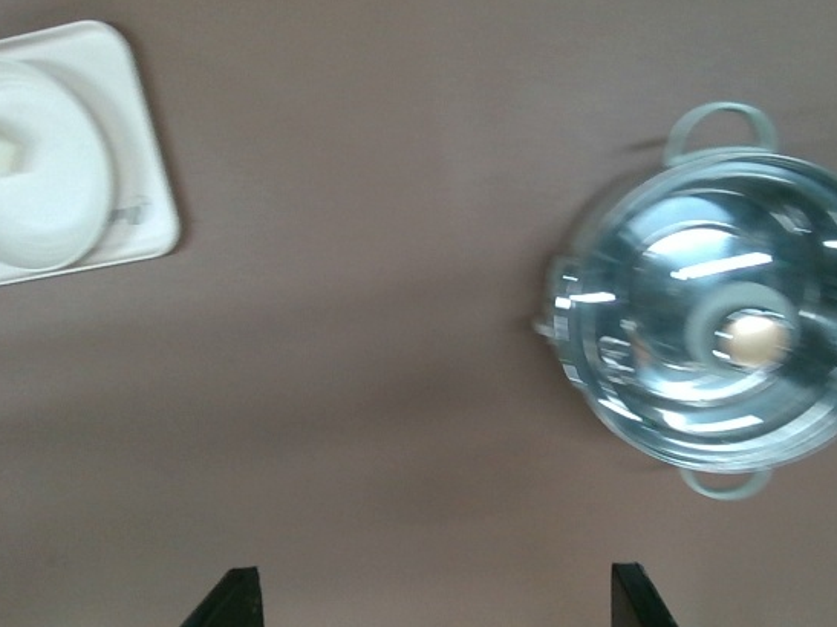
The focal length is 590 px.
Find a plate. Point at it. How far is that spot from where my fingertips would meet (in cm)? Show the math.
Where the fingertips would meet: pixel (437, 575), depth ≈ 16.4 cm
Plate: pixel (46, 208), depth ≈ 60.4 cm
Forward = object depth - fingertip depth = 60.4 - 16.4 = 44.0 cm
Right of the fingertips ≈ -43.3 cm
Down from the fingertips ≈ -21.6 cm
Distance = √(forward² + right² + down²) = √(44.0² + (-43.3)² + (-21.6)²) = 65.4 cm
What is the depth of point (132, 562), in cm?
72.8
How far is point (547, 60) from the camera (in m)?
0.524
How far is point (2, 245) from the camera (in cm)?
61.3
